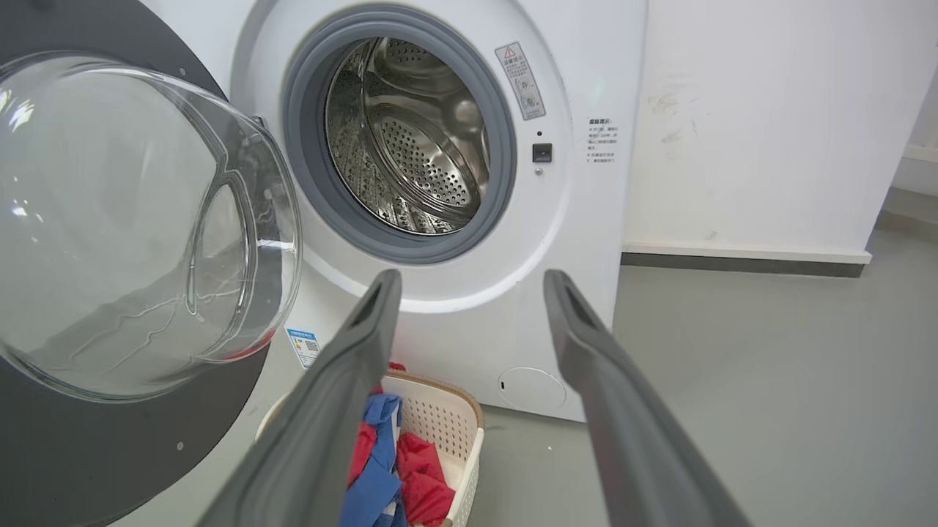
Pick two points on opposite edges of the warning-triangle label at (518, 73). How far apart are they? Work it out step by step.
Actual size ≈ 8.2 cm
Edges: (506, 45), (537, 117)
Size in the image = √((537 − 506)² + (117 − 45)²) = 78 px
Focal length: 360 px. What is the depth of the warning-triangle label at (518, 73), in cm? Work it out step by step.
Depth = focal length × actual size / size in the image = 360 × 8.2 / 78 = 37.8 cm
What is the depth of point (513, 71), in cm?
39.7
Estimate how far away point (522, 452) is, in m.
0.612
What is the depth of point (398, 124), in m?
0.841
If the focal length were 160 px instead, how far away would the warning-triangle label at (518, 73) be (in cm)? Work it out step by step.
Depth = focal length × actual size / size in the image = 160 × 8.2 / 78 = 16.8 cm
